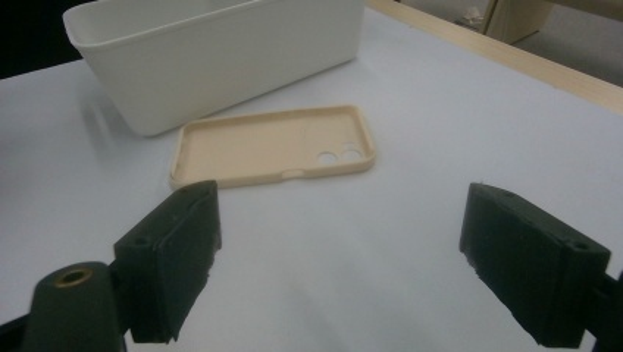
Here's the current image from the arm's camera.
the white bin at (182, 66) distance from lens: 269 millimetres
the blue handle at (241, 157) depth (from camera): Not in view
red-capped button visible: No
the tan case at (272, 147) vs the surface at (366, 226) depth delta: 57 millimetres
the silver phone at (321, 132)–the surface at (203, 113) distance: Not in this picture
farther target (the surface at (181, 16), the surface at (362, 148)): The surface at (181, 16)
the surface at (551, 200) or the surface at (219, 118) farther away: The surface at (219, 118)
